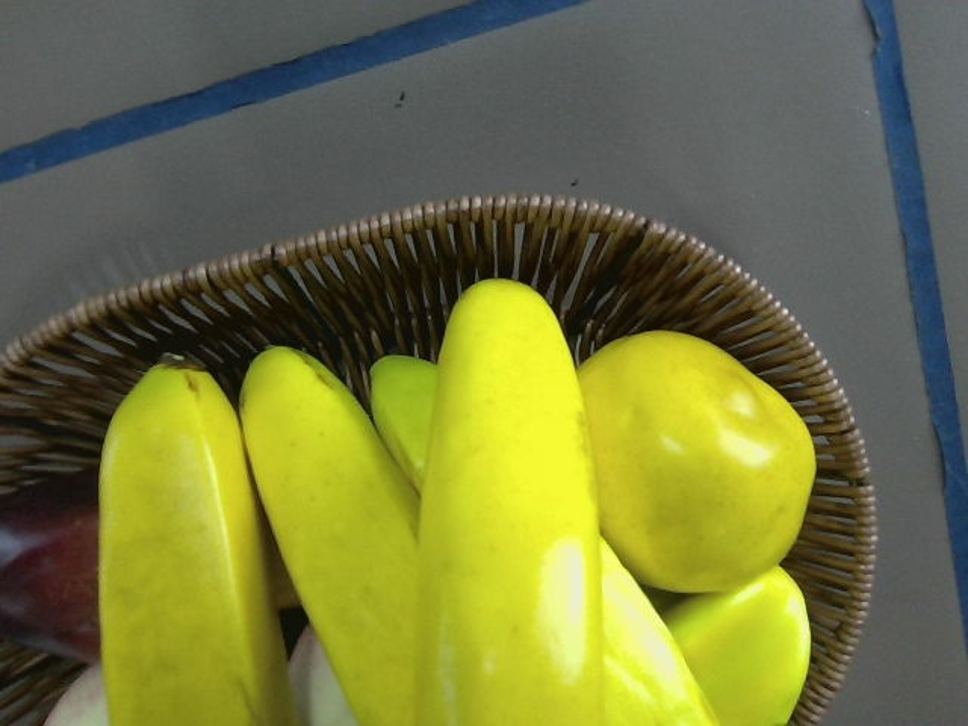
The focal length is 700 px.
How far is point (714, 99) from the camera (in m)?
0.234
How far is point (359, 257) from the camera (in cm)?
20.4
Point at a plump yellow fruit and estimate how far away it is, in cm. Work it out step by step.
Position in the image: (704, 454)
Endpoints: (684, 334), (723, 588)
Size in pixels = sqrt((723 - 684)^2 + (588 - 334)^2) = 257 px
Actual size: about 7.1 cm
Distance from the camera = focal length * actual size / size in pixels = 700 * 7.1 / 257 = 19.3 cm
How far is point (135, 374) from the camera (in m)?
0.232
